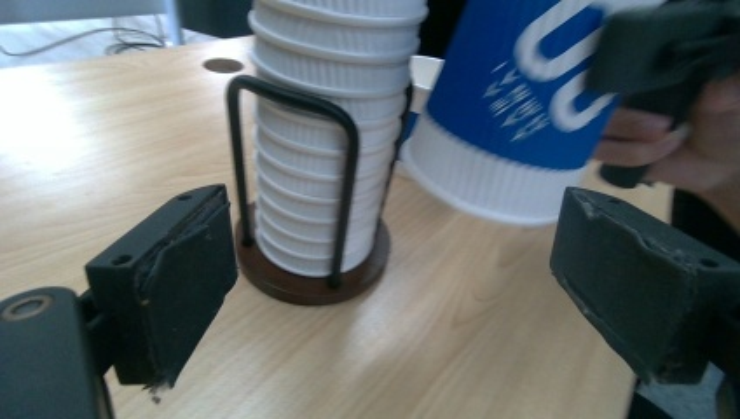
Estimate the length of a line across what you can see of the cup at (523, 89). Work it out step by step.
True size ≈ 5.9 cm
Edges: (448, 55), (602, 124)
Size in pixels = sqrt((602 - 448)^2 + (124 - 55)^2) = 169 px
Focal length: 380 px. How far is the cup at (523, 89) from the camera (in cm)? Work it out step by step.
Depth = focal length * true size / size in pixels = 380 * 5.9 / 169 = 13.3 cm
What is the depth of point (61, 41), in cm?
184.3
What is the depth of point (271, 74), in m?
0.16
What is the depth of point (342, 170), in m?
0.19
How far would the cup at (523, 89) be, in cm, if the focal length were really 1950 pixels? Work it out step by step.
Depth = focal length * true size / size in pixels = 1950 * 5.9 / 169 = 68.1 cm
